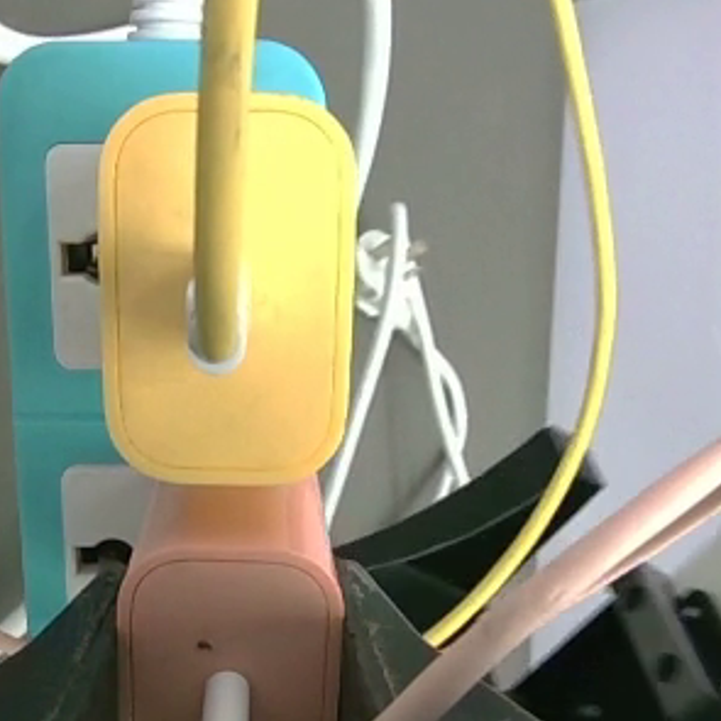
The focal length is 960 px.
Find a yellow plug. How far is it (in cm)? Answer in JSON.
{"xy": [260, 419], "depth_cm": 10.8}
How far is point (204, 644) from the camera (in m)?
0.117
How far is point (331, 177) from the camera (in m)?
0.100
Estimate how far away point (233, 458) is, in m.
0.109
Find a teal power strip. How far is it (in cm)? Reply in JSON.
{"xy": [64, 91], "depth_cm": 13.7}
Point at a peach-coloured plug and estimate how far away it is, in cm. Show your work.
Location: (233, 578)
Edges: (124, 661), (339, 656)
Apparent size = √((339 - 124)² + (661 - 656)²) = 215 px
Physical size ≈ 2.6 cm
Depth = focal length · physical size / apparent size = 960 · 2.6 / 215 = 11.6 cm
